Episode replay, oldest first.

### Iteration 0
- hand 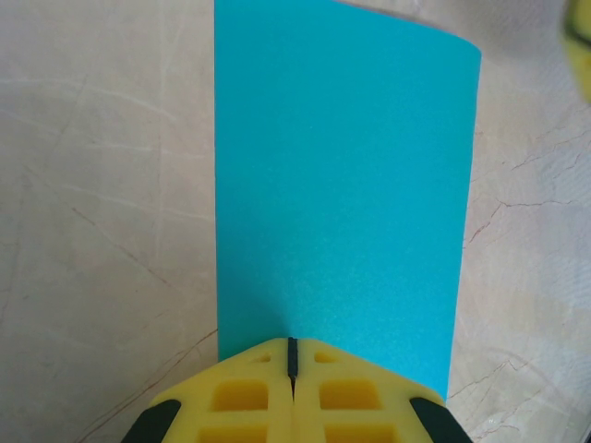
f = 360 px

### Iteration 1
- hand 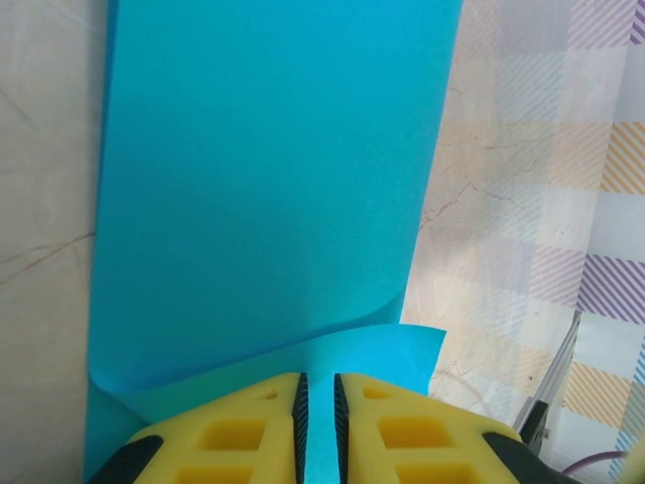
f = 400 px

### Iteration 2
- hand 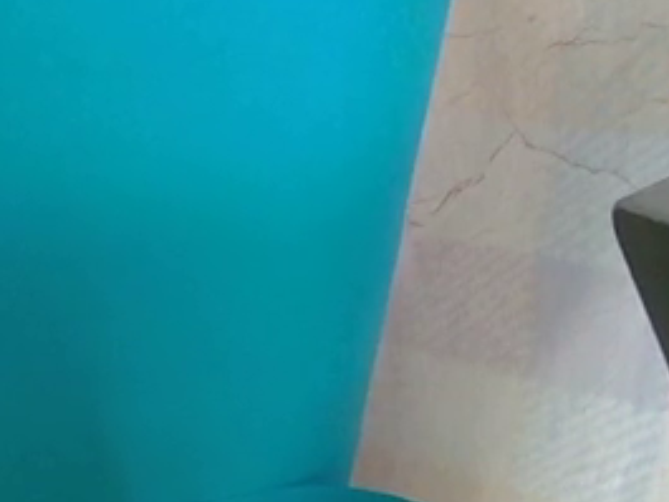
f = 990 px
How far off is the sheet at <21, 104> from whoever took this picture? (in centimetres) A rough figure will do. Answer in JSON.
{"result_cm": 8}
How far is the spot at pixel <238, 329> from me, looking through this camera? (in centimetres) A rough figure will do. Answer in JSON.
{"result_cm": 11}
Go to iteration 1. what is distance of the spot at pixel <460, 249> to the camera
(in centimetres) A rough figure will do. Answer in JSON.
{"result_cm": 16}
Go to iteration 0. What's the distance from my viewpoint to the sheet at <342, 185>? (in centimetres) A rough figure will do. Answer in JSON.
{"result_cm": 10}
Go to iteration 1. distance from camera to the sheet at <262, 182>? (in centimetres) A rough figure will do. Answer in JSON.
{"result_cm": 8}
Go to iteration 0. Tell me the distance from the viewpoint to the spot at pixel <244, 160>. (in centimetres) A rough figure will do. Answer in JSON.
{"result_cm": 8}
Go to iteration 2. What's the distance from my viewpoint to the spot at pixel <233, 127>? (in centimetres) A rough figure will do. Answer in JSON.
{"result_cm": 10}
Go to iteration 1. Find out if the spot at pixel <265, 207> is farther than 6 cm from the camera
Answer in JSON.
{"result": true}
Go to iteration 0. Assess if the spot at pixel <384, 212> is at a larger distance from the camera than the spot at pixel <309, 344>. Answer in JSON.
{"result": true}
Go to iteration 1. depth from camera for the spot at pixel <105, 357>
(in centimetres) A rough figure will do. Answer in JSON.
{"result_cm": 6}
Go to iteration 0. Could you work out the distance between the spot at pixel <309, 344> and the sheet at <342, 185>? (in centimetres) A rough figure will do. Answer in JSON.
{"result_cm": 4}
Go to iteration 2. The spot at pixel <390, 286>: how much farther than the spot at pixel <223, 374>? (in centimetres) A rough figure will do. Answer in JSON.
{"result_cm": 3}
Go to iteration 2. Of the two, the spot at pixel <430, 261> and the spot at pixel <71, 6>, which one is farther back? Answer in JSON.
{"result": "spot at pixel <430, 261>"}
